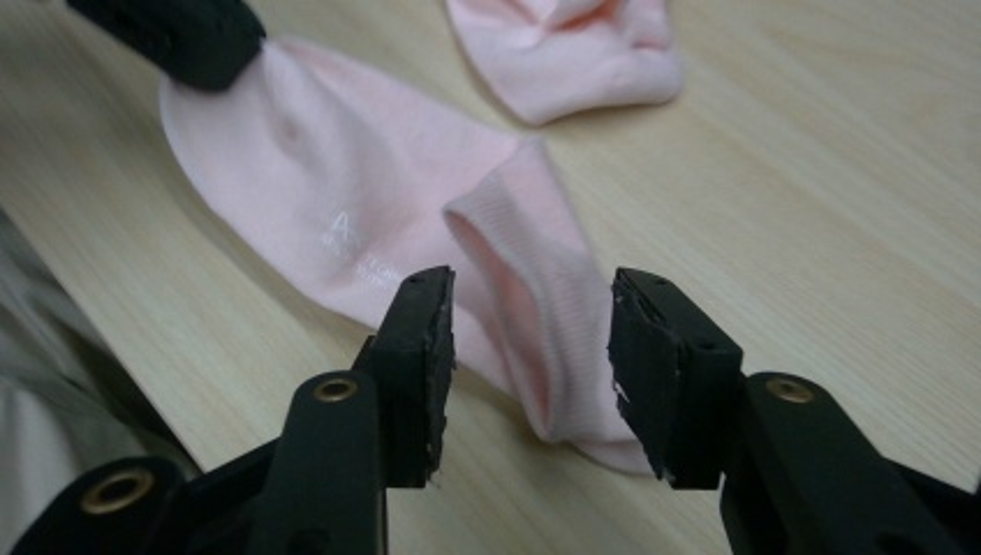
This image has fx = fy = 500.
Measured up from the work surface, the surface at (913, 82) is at 0 millimetres.
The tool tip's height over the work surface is 36 millimetres.
